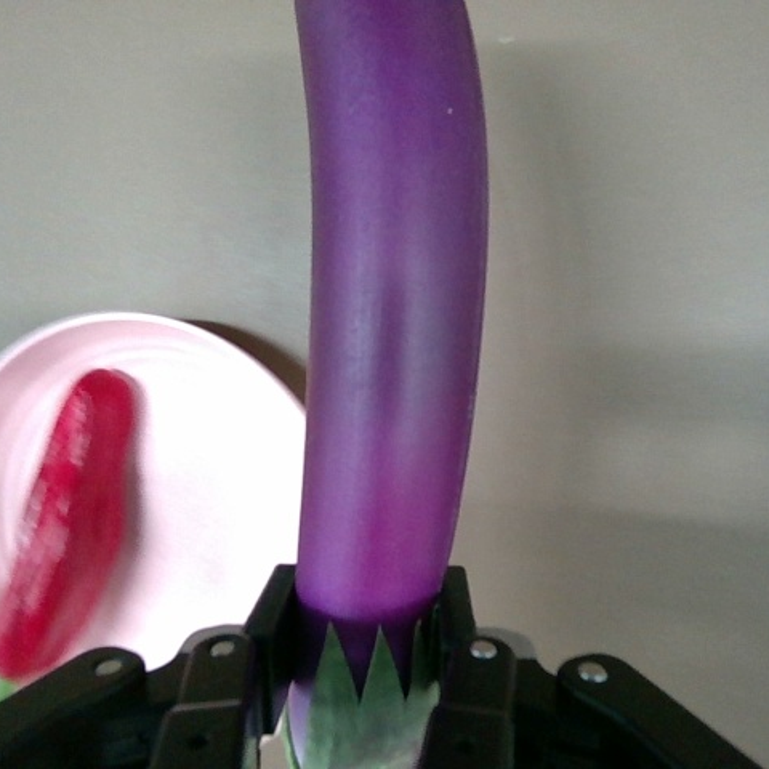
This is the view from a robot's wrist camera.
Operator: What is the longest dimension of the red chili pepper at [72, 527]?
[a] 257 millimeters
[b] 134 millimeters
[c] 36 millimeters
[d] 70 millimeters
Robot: [b]
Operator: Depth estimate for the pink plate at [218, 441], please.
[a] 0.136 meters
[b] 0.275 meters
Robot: [b]
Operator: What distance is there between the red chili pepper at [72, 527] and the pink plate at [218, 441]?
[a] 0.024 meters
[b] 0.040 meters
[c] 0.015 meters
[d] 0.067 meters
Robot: [d]
